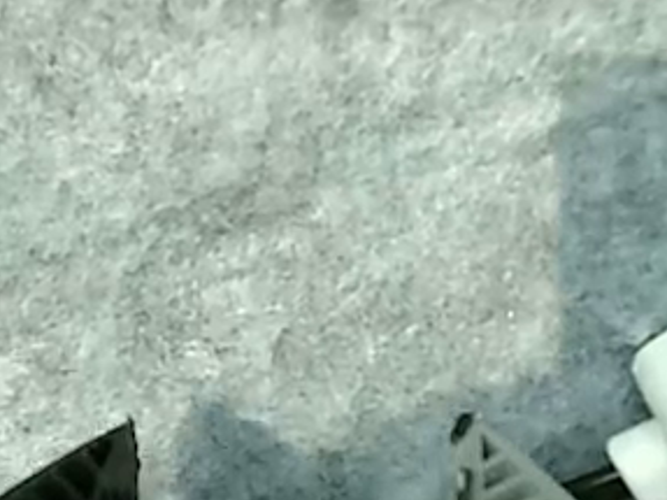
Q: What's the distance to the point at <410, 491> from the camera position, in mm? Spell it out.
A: One hundred forty-six millimetres.
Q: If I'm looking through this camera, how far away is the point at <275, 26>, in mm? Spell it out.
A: One hundred twenty-two millimetres.
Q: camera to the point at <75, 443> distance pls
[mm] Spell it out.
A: One hundred thirty-eight millimetres.
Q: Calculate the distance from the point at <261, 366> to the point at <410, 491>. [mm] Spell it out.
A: Twenty-eight millimetres.
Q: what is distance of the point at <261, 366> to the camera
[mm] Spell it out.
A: One hundred thirty-seven millimetres.
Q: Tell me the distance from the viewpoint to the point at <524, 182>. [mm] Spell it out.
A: One hundred thirty-two millimetres.
